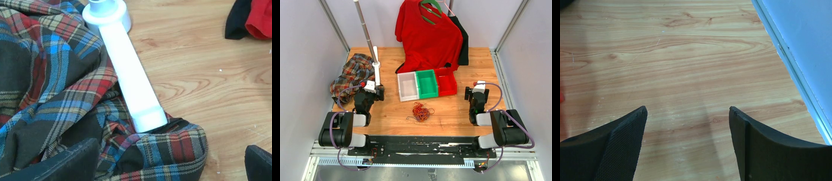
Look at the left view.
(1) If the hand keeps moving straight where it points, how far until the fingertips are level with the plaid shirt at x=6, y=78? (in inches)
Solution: 2.9 in.
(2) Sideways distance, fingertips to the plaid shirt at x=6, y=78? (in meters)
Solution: 0.139 m to the left.
